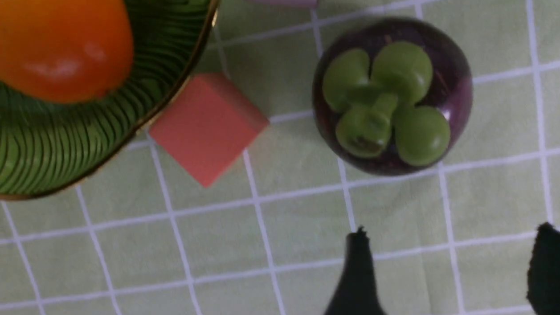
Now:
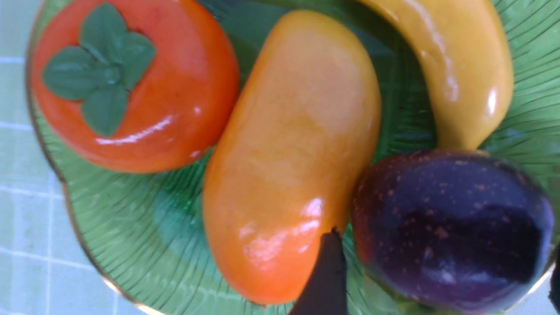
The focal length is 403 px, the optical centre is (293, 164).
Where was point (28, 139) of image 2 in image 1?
out of view
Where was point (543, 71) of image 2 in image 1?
out of view
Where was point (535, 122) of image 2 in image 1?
out of view
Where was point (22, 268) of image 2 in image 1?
out of view
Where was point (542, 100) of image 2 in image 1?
out of view
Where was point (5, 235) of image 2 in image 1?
out of view
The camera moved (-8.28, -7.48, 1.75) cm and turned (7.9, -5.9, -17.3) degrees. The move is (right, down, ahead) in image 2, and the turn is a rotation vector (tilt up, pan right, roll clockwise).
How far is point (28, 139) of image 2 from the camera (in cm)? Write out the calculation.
Same point in image 1: out of view, so can't triangulate
Estimated depth ~ 25.9 cm
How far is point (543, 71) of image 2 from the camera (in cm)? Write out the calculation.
Same point in image 1: out of view, so can't triangulate
Estimated depth ~ 16.2 cm
